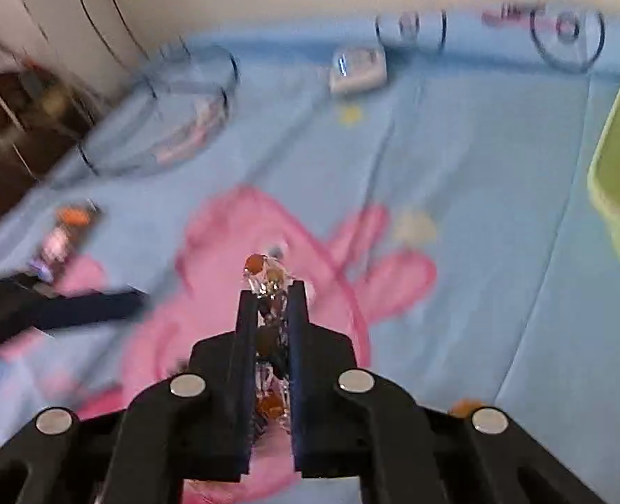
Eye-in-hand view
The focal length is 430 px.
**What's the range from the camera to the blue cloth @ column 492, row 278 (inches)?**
The distance between the lens and the blue cloth @ column 492, row 278 is 9.2 in.

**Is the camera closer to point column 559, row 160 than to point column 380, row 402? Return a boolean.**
False

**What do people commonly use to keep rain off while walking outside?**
An umbrella

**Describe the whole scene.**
A black gripper reaches over a light blue cloth printed with a large pink figure. A clear, shiny packet with orange and brown patches is at its jaws, and a similar-looking item lies off to the left. A small white object sits towards the back, dark cables are at the upper left, and the edge of a light green object shows at the right.

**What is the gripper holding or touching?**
A shiny, clear packet with orange and brown patches

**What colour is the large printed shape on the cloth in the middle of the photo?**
The large printed shape is pink.

